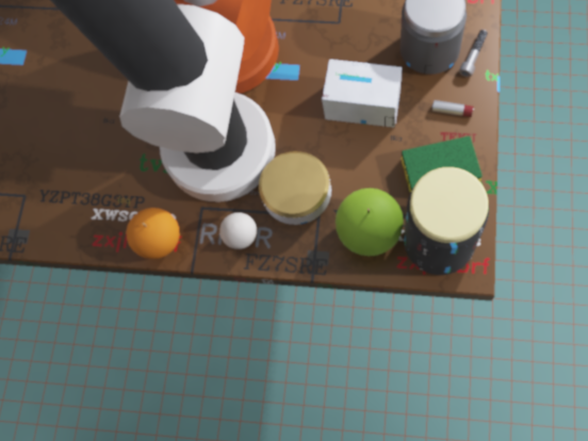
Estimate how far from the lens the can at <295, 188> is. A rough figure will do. Approximately 872 millimetres
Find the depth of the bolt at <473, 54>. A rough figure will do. Approximately 922 millimetres
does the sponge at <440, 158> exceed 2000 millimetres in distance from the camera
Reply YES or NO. NO
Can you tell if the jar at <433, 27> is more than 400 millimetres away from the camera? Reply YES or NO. YES
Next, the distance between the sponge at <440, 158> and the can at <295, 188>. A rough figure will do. Approximately 179 millimetres
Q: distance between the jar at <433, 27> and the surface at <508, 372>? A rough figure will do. Approximately 1099 millimetres
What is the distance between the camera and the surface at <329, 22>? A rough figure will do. Approximately 977 millimetres
